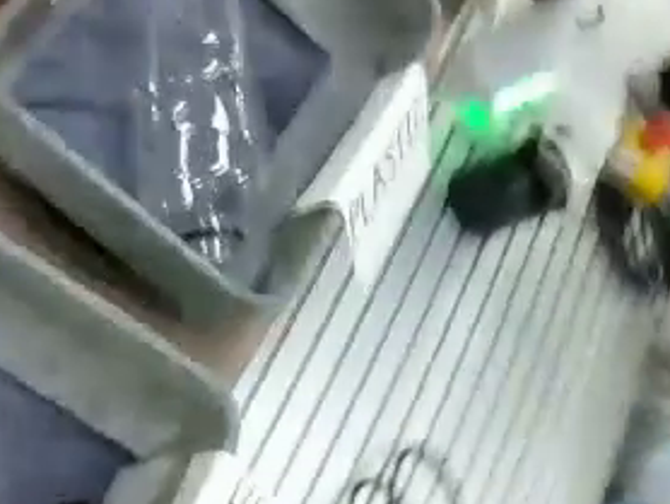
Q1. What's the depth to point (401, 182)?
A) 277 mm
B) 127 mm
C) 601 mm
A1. C

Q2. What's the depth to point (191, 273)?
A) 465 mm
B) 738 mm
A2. A

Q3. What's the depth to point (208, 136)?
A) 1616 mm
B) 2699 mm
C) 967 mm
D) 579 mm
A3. D

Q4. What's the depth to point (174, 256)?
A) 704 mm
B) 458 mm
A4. B

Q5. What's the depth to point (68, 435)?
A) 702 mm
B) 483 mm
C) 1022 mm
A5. B

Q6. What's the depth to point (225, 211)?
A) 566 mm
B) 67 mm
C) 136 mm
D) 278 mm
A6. A

